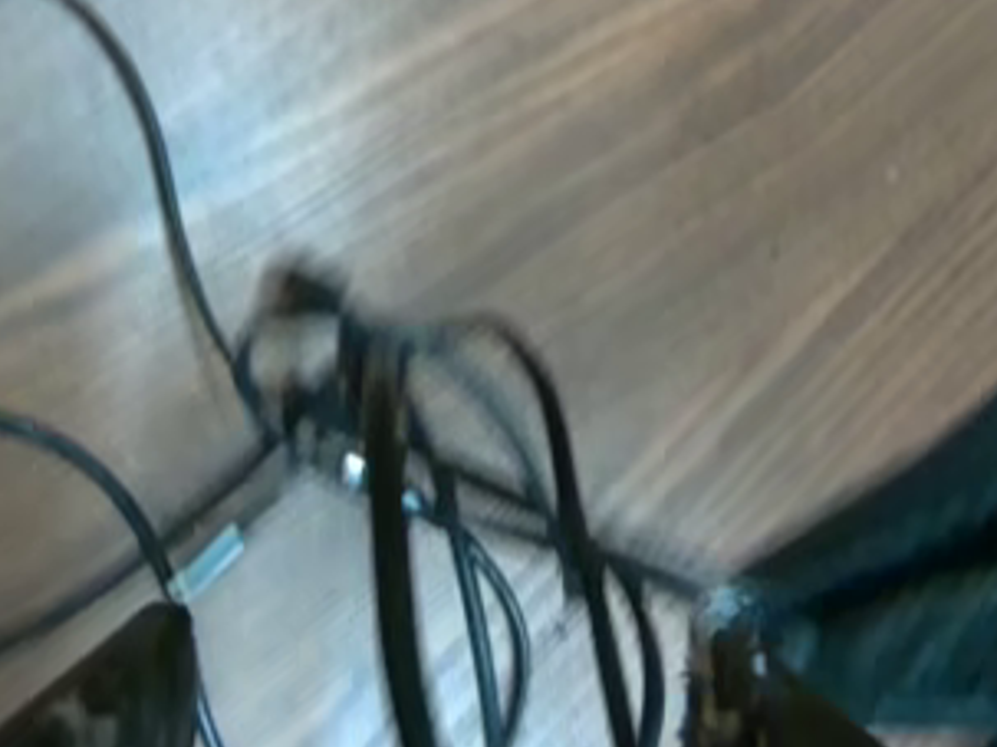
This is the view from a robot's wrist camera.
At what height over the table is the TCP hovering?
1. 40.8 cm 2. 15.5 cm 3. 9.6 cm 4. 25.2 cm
4.
